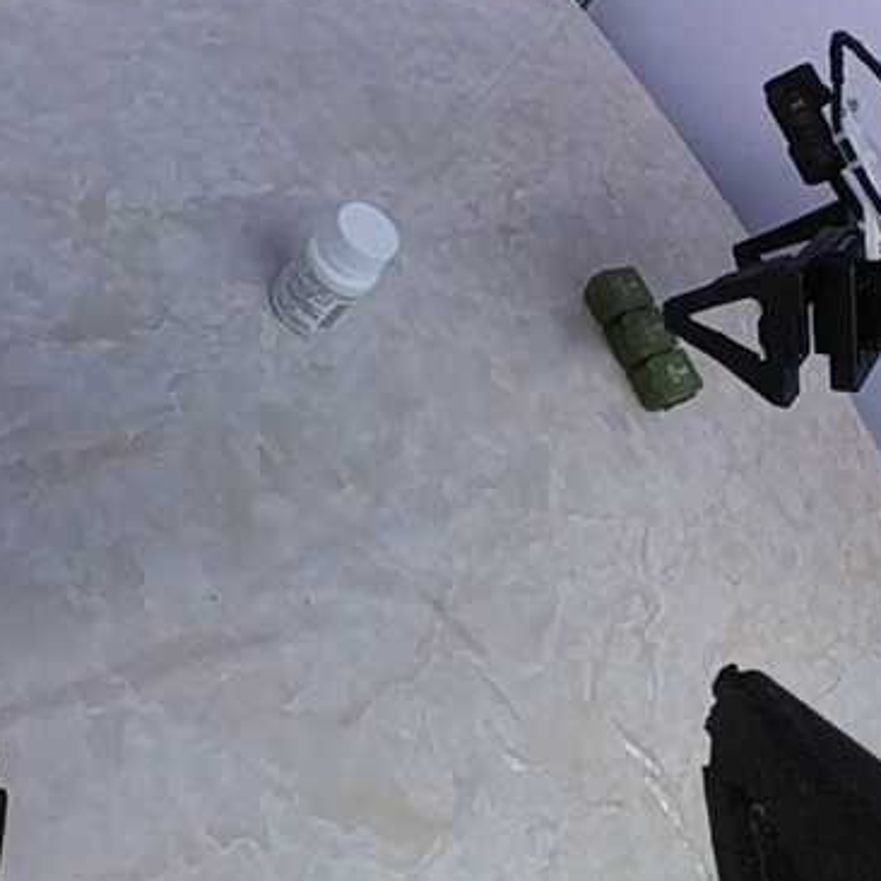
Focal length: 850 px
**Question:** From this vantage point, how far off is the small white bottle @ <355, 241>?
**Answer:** 33.8 centimetres.

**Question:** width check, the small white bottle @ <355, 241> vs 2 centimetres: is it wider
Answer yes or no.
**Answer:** Yes.

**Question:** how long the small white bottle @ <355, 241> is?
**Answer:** 6.4 centimetres.

